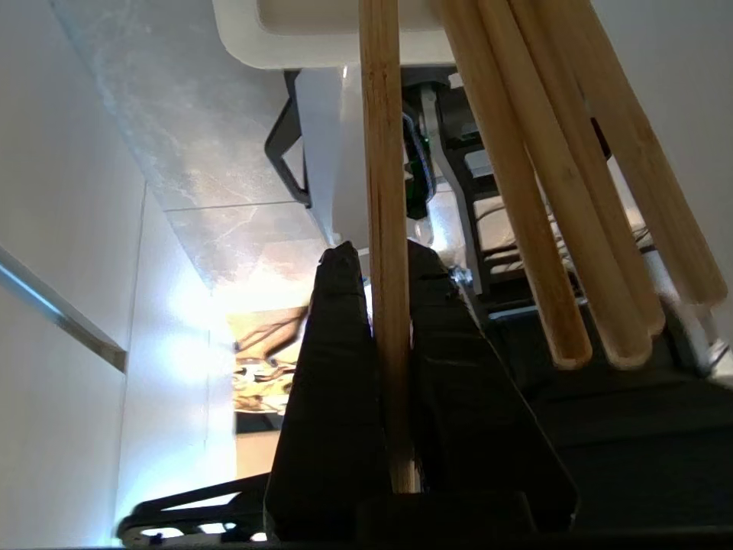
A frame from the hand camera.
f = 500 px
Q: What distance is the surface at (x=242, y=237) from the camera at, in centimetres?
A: 128.4 centimetres
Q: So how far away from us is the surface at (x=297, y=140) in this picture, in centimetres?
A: 67.7 centimetres
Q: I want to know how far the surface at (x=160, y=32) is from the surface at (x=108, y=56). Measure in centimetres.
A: 10.4 centimetres
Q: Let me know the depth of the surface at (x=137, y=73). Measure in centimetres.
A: 82.1 centimetres
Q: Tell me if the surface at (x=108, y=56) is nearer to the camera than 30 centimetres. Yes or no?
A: no
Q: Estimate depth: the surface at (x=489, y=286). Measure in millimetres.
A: 774 millimetres
